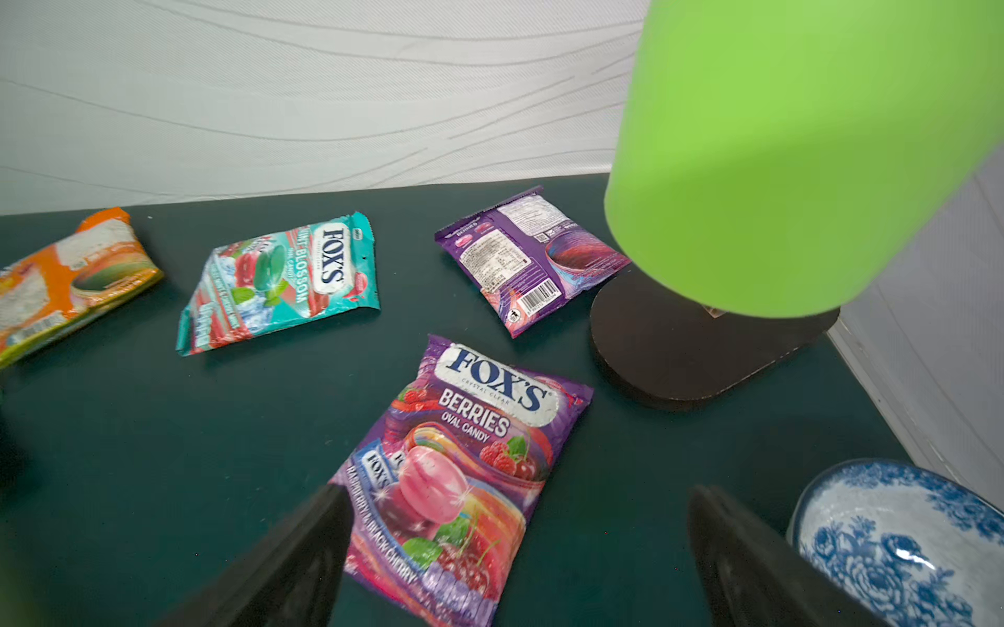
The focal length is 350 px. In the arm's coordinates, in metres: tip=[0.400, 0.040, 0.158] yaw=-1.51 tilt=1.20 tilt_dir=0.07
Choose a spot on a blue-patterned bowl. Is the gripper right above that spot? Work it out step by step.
Blue-patterned bowl: pixel (896, 547)
Going straight down, the gripper lands at: (522, 584)
Offset right in the image ≈ 0.198 m
Offset up in the image ≈ 0.011 m
Image right, in the arm's axes = (cos(yaw), sin(yaw)) = (cos(-1.51), sin(-1.51)) = (0.061, -0.998)
Image up, in the arm's axes = (-sin(yaw), cos(yaw)) = (0.998, 0.061)
Move = offset right × image right + offset up × image up = 0.198 × (0.061, -0.998) + 0.011 × (0.998, 0.061) = (0.023, -0.197) m
New position = tip + move = (0.400, 0.040) + (0.023, -0.197) = (0.423, -0.157) m
Distance to move = √(0.023² + (-0.197)²) = 0.198 m
Lined up (within 0.02 m)? 0.198 ≥ 0.02, so no
